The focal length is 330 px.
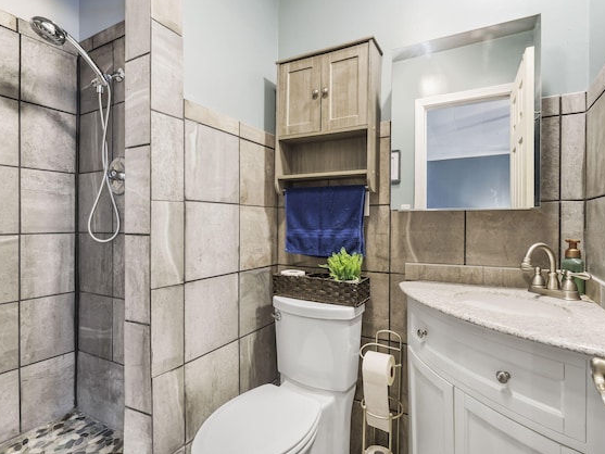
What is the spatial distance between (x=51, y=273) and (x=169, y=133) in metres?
1.06

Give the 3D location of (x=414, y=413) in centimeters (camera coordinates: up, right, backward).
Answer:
(-70, 42, -122)

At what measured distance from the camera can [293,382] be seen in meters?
1.54

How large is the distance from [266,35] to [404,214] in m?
1.22

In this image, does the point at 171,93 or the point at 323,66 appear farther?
the point at 323,66

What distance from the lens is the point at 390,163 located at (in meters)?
1.57

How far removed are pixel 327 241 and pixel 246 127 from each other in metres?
0.69

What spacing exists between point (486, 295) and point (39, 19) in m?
1.99

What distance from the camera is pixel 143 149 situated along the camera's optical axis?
3.78 feet

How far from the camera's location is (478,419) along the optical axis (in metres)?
0.93

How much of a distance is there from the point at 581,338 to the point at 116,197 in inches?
72.2

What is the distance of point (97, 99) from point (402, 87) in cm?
153

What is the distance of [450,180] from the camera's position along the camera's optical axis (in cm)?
143

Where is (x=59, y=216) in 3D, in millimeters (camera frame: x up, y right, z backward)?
(52, -1238, -1700)

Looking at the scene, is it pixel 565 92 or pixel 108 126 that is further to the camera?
pixel 108 126

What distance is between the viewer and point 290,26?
185 centimetres

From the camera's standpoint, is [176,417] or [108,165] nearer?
[176,417]

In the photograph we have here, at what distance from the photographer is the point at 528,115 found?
1.24 meters

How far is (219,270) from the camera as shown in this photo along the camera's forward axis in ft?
4.72

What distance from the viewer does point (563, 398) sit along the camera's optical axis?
743 mm

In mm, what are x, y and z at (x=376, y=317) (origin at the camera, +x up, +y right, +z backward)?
(-444, 363, -1606)
